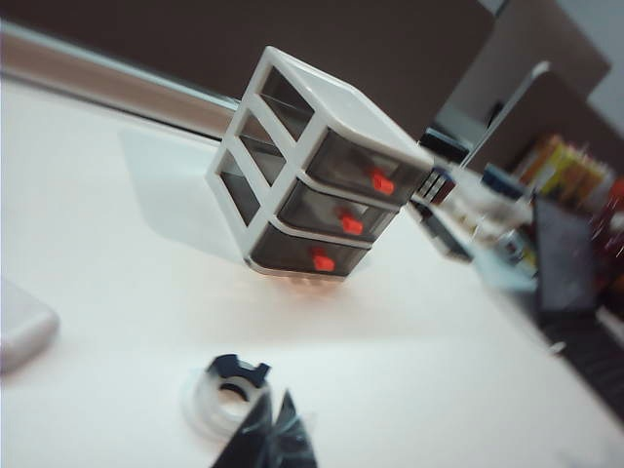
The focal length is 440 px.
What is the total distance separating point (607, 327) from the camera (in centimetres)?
90.7

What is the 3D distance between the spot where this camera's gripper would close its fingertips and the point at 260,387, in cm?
21.2

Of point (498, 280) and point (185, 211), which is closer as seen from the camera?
point (185, 211)

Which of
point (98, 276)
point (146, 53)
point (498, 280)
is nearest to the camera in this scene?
point (98, 276)

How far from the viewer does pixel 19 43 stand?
530 mm

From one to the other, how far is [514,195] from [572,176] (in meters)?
0.261

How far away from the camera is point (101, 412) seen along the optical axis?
9.49 inches

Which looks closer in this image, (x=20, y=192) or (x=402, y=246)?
(x=20, y=192)

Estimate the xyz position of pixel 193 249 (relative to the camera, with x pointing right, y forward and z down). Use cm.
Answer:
(-11.3, 39.6, 1.3)

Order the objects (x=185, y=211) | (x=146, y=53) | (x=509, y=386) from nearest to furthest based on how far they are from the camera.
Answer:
1. (x=185, y=211)
2. (x=509, y=386)
3. (x=146, y=53)

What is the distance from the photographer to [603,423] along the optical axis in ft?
1.916

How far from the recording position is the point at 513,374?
1.799 ft

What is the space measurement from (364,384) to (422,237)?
0.435 meters

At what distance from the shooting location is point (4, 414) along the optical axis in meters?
0.214

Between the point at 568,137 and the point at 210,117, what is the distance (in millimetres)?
977

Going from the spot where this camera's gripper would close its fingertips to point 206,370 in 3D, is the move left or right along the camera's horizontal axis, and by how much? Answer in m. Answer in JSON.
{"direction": "left", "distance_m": 0.064}

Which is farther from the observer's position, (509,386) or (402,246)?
(402,246)

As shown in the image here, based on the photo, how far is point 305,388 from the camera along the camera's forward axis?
13.32 inches

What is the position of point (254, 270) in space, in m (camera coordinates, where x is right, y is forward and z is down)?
(-0.062, 0.421, 0.034)

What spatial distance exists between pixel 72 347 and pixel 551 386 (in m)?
0.567

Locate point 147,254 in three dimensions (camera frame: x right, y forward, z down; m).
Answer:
(-0.139, 0.359, 0.016)

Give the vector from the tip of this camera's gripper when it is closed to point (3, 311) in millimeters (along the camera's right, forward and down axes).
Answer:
(-157, 138, 2)

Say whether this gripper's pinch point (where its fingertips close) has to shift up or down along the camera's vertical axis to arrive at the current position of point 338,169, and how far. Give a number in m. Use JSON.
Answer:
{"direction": "up", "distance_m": 0.094}

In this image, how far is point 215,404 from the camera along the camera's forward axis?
0.885ft

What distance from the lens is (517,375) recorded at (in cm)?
55.3

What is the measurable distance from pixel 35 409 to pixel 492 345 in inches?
20.38

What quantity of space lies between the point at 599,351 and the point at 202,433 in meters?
0.737
